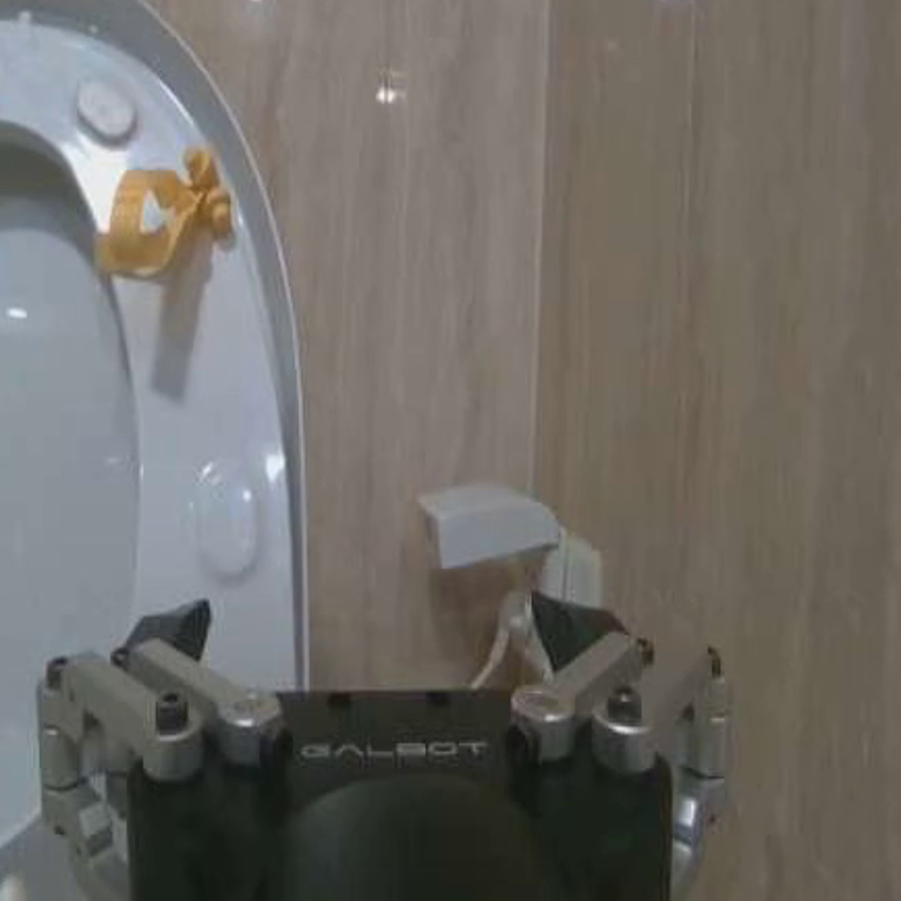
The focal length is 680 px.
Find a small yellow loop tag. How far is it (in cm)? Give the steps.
Location: (198, 204)
Opposite edges: (99, 237), (227, 191)
Size in the image = sqrt((227 - 99)^2 + (237 - 191)^2) = 136 px
Actual size ≈ 7.0 cm
Depth = focal length * actual size / size in the image = 680 * 7.0 / 136 = 35.0 cm
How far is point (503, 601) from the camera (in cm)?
68.3
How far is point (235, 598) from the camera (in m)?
0.341
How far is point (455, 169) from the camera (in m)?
0.718
